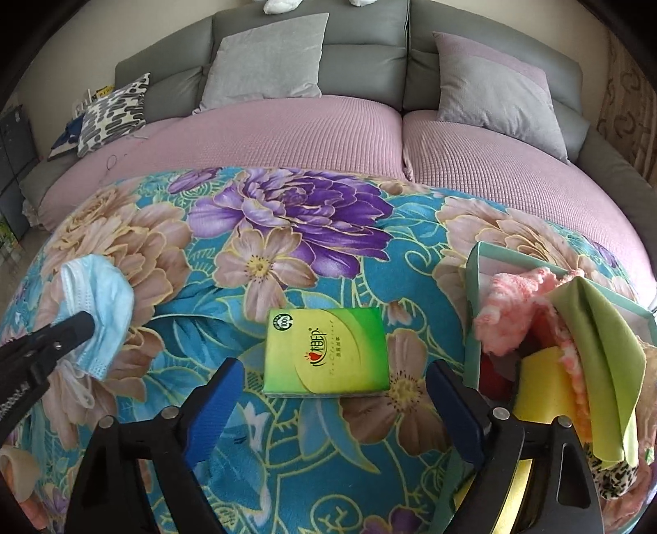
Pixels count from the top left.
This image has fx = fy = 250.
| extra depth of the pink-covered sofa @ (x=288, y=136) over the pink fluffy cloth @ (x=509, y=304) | 0.24 meters. |
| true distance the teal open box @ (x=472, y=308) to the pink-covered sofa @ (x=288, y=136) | 0.37 meters. |
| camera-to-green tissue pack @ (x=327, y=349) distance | 0.12 meters. |
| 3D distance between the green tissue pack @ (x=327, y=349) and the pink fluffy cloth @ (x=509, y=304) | 0.10 meters. |
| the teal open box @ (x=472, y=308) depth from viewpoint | 0.14 meters. |
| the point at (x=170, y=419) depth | 0.06 meters. |
